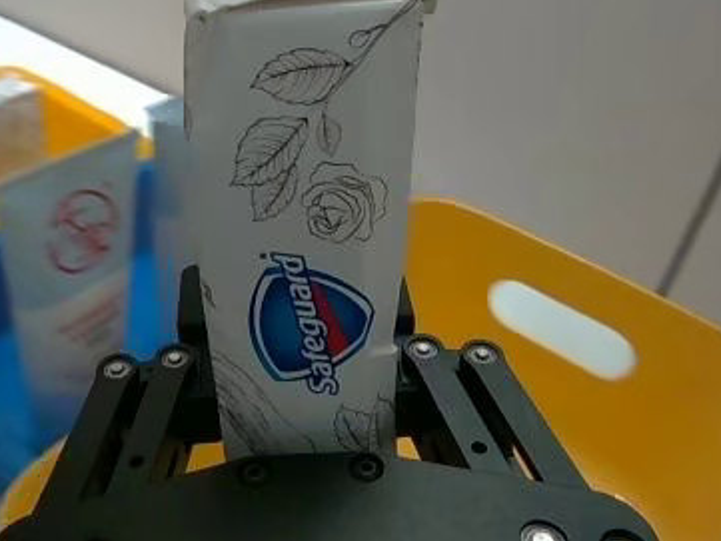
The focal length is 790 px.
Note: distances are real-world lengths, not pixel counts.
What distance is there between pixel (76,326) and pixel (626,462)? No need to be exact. 28cm.
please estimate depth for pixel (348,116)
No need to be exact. 11cm.
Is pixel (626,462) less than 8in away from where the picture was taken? Nope.
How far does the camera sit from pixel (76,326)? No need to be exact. 35cm.
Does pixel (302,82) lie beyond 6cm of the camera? Yep.
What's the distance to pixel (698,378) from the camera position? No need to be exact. 37cm.
